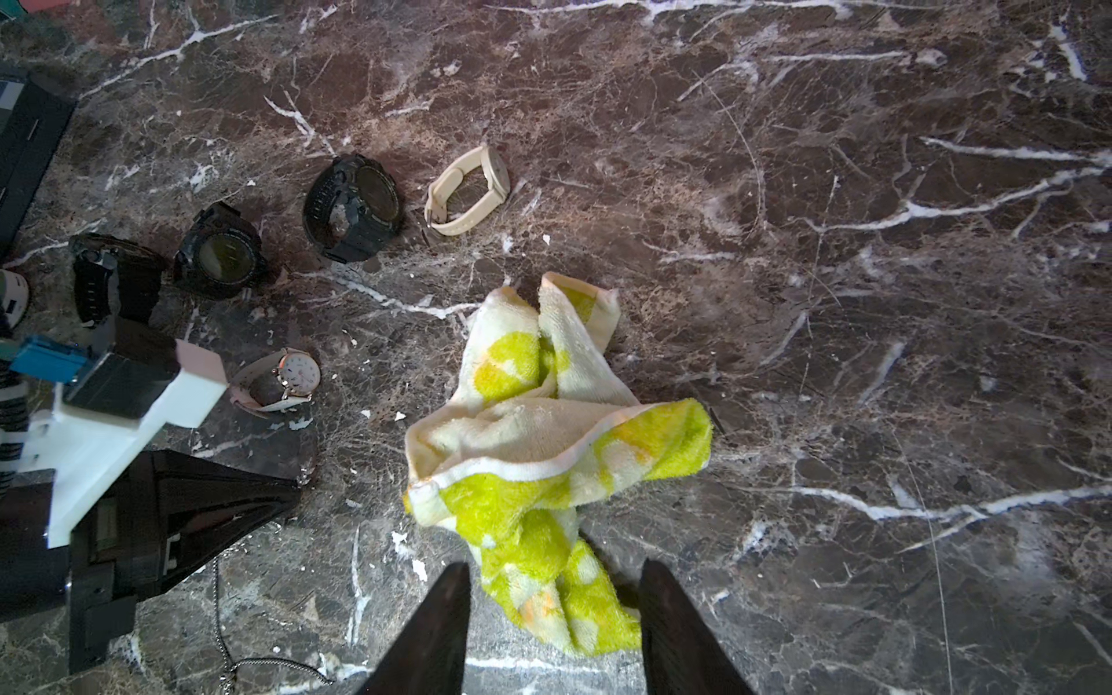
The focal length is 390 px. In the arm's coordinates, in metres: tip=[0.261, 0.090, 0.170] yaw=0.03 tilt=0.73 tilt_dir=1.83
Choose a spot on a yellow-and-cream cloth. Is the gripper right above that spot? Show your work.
Yellow-and-cream cloth: pixel (542, 438)
Going straight down, the gripper lands at: (601, 506)
Error right in the image ≈ -0.023 m
Error up in the image ≈ 0.037 m
Image right, in the arm's axes = (cos(yaw), sin(yaw)) = (cos(0.03), sin(0.03)) = (1.000, 0.030)
Image up, in the arm's axes = (-sin(yaw), cos(yaw)) = (-0.030, 1.000)
Move = error right · image right + error up · image up = -0.023 · (1.000, 0.030) + 0.037 · (-0.030, 1.000) = (-0.024, 0.036) m
New position = tip + move = (0.261, 0.090) + (-0.024, 0.036) = (0.237, 0.126) m
Distance to move = √((-0.024)² + 0.036²) = 0.043 m
Lined up (within 0.02 m)? 0.043 ≥ 0.02, so no
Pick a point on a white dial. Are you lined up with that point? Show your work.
White dial: pixel (299, 372)
Going straight down, the gripper lands at: (601, 506)
Error right in the image ≈ -0.221 m
Error up in the image ≈ 0.084 m
Image right, in the arm's axes = (cos(yaw), sin(yaw)) = (cos(0.03), sin(0.03)) = (1.000, 0.030)
Image up, in the arm's axes = (-sin(yaw), cos(yaw)) = (-0.030, 1.000)
Move = error right · image right + error up · image up = -0.221 · (1.000, 0.030) + 0.084 · (-0.030, 1.000) = (-0.224, 0.077) m
New position = tip + move = (0.261, 0.090) + (-0.224, 0.077) = (0.037, 0.167) m
Distance to move = √((-0.224)² + 0.077²) = 0.237 m
Lined up (within 0.02 m)? 0.237 ≥ 0.02, so no
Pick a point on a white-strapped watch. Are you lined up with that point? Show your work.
White-strapped watch: pixel (484, 157)
Going straight down, the gripper lands at: (601, 506)
Error right in the image ≈ -0.073 m
Error up in the image ≈ 0.217 m
Image right, in the arm's axes = (cos(yaw), sin(yaw)) = (cos(0.03), sin(0.03)) = (1.000, 0.030)
Image up, in the arm's axes = (-sin(yaw), cos(yaw)) = (-0.030, 1.000)
Move = error right · image right + error up · image up = -0.073 · (1.000, 0.030) + 0.217 · (-0.030, 1.000) = (-0.080, 0.215) m
New position = tip + move = (0.261, 0.090) + (-0.080, 0.215) = (0.181, 0.305) m
Distance to move = √((-0.080)² + 0.215²) = 0.229 m
Lined up (within 0.02 m)? 0.229 ≥ 0.02, so no
